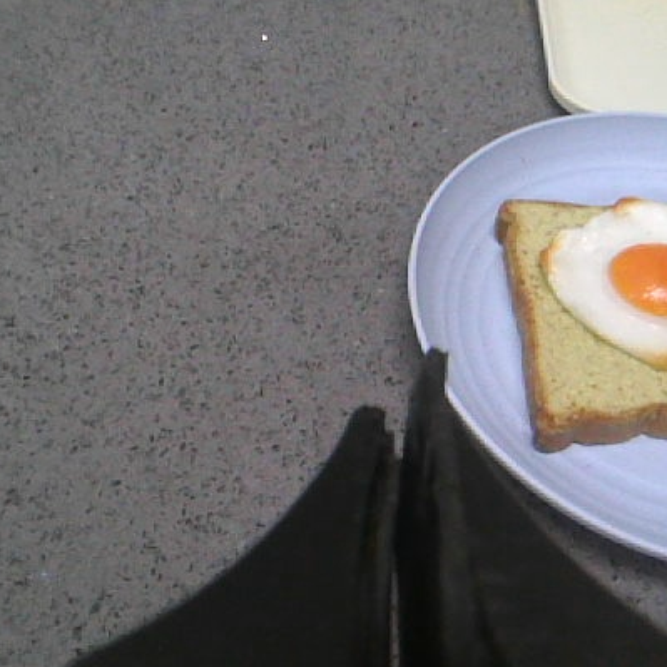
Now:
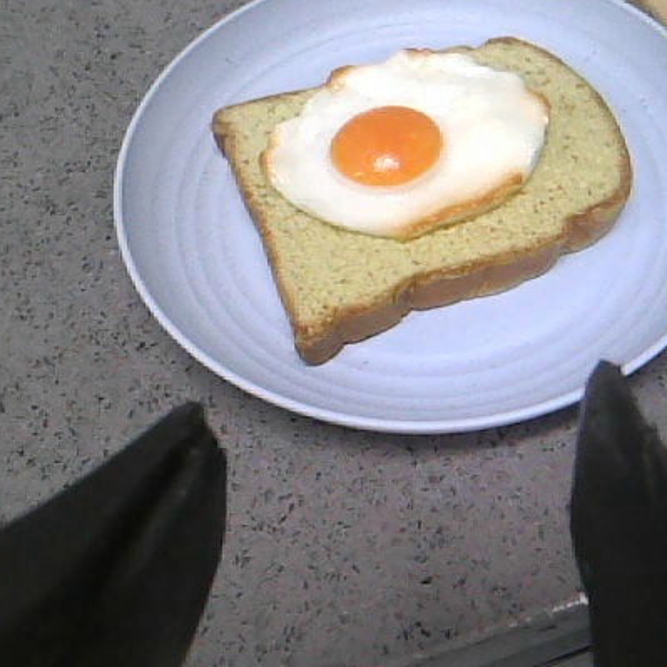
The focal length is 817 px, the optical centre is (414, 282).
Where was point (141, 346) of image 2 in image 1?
[388, 380]
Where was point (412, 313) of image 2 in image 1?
[641, 436]
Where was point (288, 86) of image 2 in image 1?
[568, 197]
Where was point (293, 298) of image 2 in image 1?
[545, 386]
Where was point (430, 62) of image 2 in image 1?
out of view
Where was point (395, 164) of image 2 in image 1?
[666, 298]
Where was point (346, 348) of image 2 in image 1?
[573, 447]
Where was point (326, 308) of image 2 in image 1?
[574, 405]
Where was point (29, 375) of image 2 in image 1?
[290, 372]
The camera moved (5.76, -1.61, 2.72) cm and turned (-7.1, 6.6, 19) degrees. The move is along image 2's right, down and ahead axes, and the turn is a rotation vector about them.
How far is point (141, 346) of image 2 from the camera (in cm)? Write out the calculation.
Match in image 1: (388, 380)
Lens distortion: small
With the camera's turn undone = (388, 380) rotated by (7.1, -6.6, -19) degrees = (312, 299)
Disparity in x = 312 − 141 = 171 px
Pixels from centre = 312 − 414 = -102 px
Depth = (focal length × move right − pixels from centre × move ahead) ÷ disparity = (817 × 5.76 − (-102) × 2.72) ÷ 171 = (4705.92 − (-277.44)) ÷ 171 = 4983.36 ÷ 171 = 29.1 cm
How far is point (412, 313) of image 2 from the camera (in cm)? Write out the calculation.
Match in image 1: (641, 436)
Lens distortion: small
With the camera's turn undone = (641, 436) rotated by (7.1, -6.6, -19) degrees = (562, 268)
Disparity in x = 562 − 412 = 150 px
Pixels from centre = 562 − 414 = 148 px
Depth = (focal length × move right − pixels from centre × move ahead) ÷ disparity = (817 × 5.76 − 148 × 2.72) ÷ 150 = (4705.92 − 402.56) ÷ 150 = 4303.36 ÷ 150 = 28.7 cm
